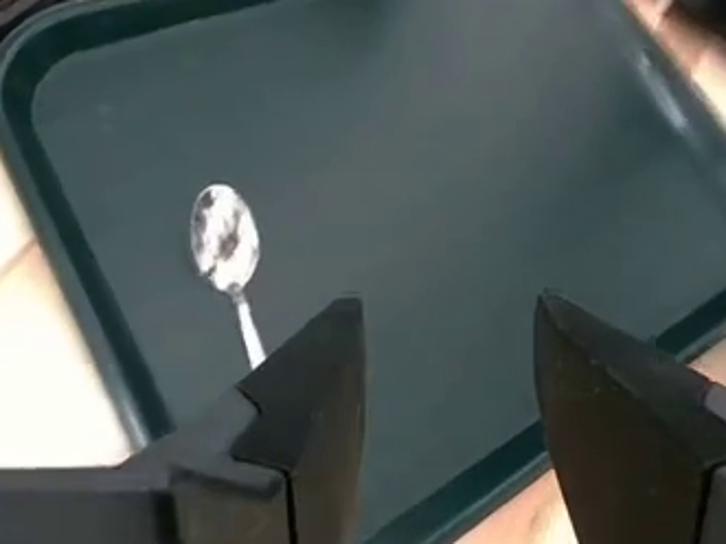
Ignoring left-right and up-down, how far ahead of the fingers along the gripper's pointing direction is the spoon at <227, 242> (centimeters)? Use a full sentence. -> The remaining forward travel before the fingers are even with the spoon at <227, 242> is 24.5 cm.
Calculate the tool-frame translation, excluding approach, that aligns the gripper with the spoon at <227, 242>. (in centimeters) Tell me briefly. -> The gripper should go 9.2 cm left and 8.9 cm down.
